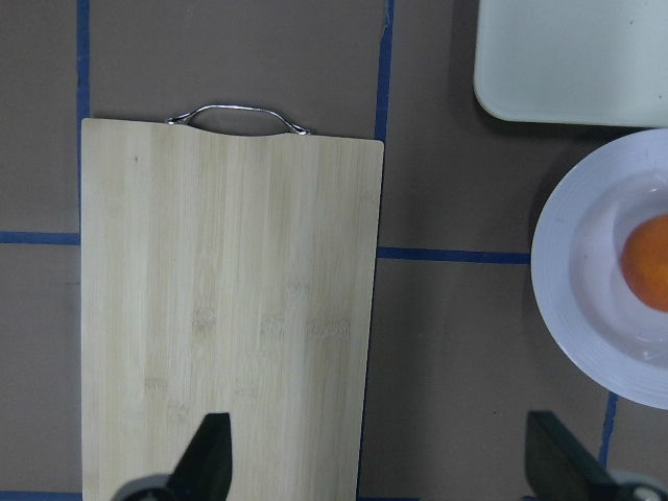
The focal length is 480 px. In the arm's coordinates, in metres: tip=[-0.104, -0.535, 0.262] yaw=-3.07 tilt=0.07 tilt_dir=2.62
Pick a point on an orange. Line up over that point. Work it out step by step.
Orange: at (645, 247)
Going straight down, the gripper lands at: (334, 278)
Error right in the image ≈ 0.259 m
Error up in the image ≈ 0.023 m
Image right, in the arm's axes = (cos(yaw), sin(yaw)) = (cos(-3.07), sin(-3.07)) = (-0.997, -0.072)
Image up, in the arm's axes = (-sin(yaw), cos(yaw)) = (0.072, -0.997)
Move = error right × image right + error up × image up = 0.259 × (-0.997, -0.072) + 0.023 × (0.072, -0.997) = (-0.257, -0.042) m
New position = tip + move = (-0.104, -0.535) + (-0.257, -0.042) = (-0.361, -0.577) m
Length of the move = √((-0.257)² + (-0.042)²) = 0.260 m
Lined up already (within 0.02 m)? 0.260 ≥ 0.02, so no
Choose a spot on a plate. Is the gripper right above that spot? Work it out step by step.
Plate: at (613, 336)
Going straight down, the gripper lands at: (334, 278)
Error right in the image ≈ 0.251 m
Error up in the image ≈ -0.061 m
Image right, in the arm's axes = (cos(yaw), sin(yaw)) = (cos(-3.07), sin(-3.07)) = (-0.997, -0.072)
Image up, in the arm's axes = (-sin(yaw), cos(yaw)) = (0.072, -0.997)
Move = error right × image right + error up × image up = 0.251 × (-0.997, -0.072) + (-0.061) × (0.072, -0.997) = (-0.255, 0.043) m
New position = tip + move = (-0.104, -0.535) + (-0.255, 0.043) = (-0.359, -0.492) m
Length of the move = √((-0.255)² + 0.043²) = 0.259 m
Lined up (within 0.02 m)? 0.259 ≥ 0.02, so no
